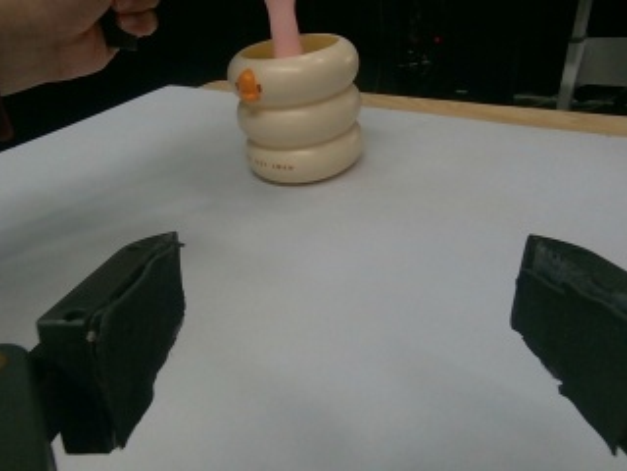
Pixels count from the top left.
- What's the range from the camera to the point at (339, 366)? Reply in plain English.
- Approximately 20.2cm.
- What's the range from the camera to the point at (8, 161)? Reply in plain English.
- Approximately 49.0cm.
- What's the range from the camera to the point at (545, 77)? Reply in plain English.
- Approximately 178.4cm.
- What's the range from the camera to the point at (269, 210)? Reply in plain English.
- Approximately 32.6cm.
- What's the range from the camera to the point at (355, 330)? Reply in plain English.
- Approximately 21.8cm.
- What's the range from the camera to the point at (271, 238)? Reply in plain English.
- Approximately 29.5cm.
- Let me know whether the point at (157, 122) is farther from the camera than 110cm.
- Nope
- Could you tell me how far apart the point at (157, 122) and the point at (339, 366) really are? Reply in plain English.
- Best guess: 44.3cm.
